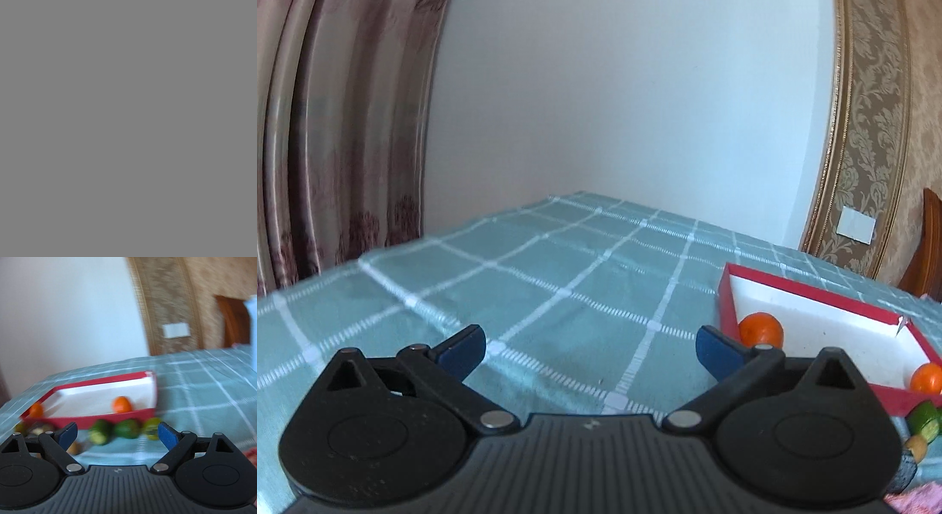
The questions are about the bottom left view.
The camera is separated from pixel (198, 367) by 444 mm.
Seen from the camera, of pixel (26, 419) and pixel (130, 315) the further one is pixel (130, 315).
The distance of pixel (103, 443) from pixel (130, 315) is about 888 mm.
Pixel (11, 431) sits 287 mm from the camera.
